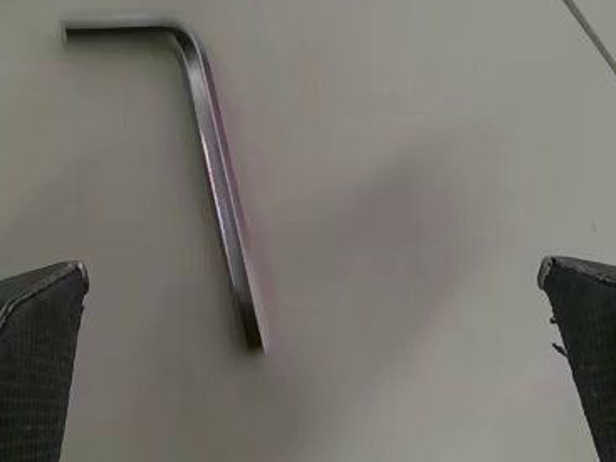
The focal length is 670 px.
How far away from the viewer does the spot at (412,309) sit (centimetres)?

14.0 cm

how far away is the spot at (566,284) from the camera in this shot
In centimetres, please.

10.1 cm

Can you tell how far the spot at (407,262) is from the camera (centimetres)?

14.2 cm

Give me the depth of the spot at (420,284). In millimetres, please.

142 mm

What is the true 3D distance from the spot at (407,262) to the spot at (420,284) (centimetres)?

0.5 cm

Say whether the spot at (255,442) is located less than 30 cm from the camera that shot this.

yes

